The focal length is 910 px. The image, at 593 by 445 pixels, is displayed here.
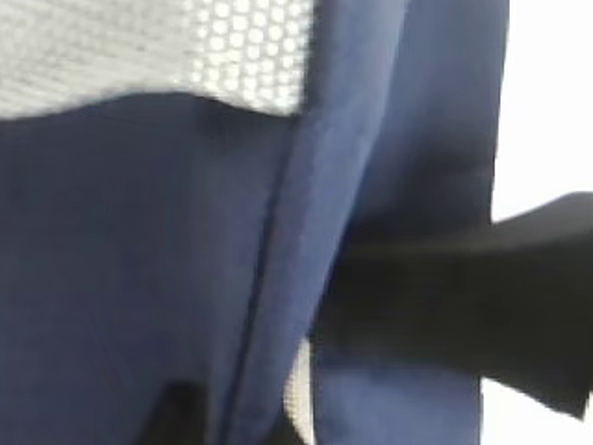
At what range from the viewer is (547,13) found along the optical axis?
0.516 meters

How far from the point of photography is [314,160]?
105 mm

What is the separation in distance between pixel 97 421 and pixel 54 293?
19 mm

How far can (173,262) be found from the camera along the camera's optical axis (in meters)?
0.126

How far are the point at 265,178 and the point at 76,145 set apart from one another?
0.109ft

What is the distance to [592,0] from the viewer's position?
538 millimetres

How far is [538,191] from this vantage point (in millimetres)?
510

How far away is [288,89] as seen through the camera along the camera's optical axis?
4.16 inches

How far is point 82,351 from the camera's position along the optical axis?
12.7 cm

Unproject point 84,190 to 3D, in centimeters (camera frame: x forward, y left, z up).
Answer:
(12.7, 3.0, 0.5)

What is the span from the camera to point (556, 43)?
520 millimetres

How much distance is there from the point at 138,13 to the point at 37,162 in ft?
0.103

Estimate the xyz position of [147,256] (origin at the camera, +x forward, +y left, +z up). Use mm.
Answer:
(126, 21, -5)

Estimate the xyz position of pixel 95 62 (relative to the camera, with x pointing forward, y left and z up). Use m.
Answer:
(0.108, 0.024, 0.019)

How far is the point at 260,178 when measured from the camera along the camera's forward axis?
0.355 feet
